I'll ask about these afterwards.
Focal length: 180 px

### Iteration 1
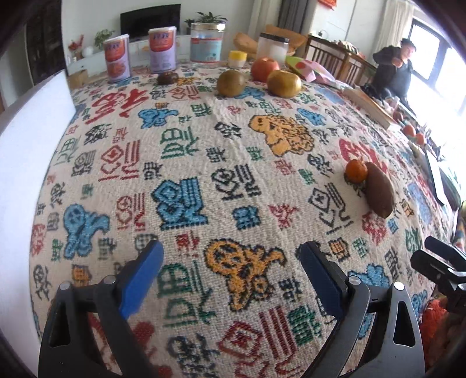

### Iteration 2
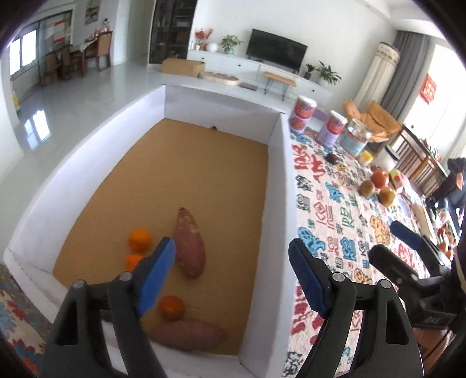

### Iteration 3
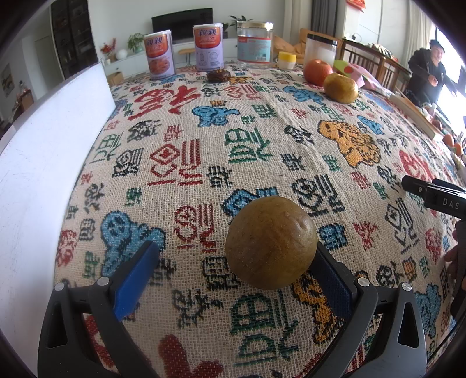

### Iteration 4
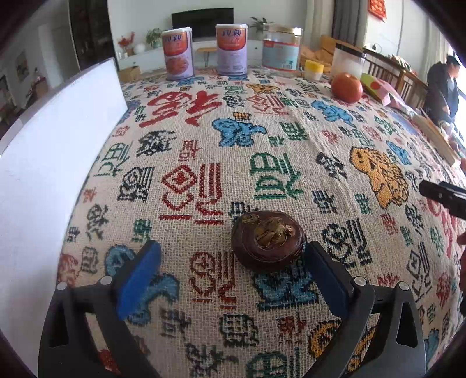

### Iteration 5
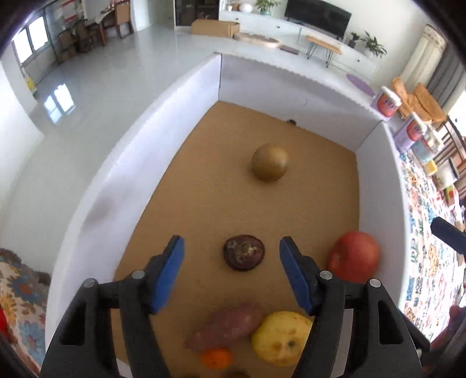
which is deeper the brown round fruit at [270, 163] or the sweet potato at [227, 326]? the brown round fruit
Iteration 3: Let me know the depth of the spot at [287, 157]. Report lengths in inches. approx. 6.4 in
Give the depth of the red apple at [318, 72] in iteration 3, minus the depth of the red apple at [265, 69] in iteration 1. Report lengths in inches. -1.7 in
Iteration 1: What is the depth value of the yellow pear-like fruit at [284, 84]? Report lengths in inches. approx. 10.8 in
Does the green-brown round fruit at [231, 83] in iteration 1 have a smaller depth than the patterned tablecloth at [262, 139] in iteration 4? nope
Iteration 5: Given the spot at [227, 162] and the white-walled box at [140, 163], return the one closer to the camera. the white-walled box at [140, 163]
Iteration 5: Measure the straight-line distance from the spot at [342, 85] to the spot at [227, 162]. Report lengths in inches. approx. 81.9 in
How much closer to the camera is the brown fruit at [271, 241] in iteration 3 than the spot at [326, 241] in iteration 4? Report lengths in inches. 1.6 in
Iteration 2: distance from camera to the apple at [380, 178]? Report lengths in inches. approx. 17.4 in
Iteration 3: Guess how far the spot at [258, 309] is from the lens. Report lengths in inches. approx. 3.5 in
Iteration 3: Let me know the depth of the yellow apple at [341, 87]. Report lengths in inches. approx. 8.9 in
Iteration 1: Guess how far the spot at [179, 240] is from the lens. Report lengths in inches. approx. 5.1 in
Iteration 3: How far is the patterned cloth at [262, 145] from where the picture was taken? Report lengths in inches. approx. 6.8 in
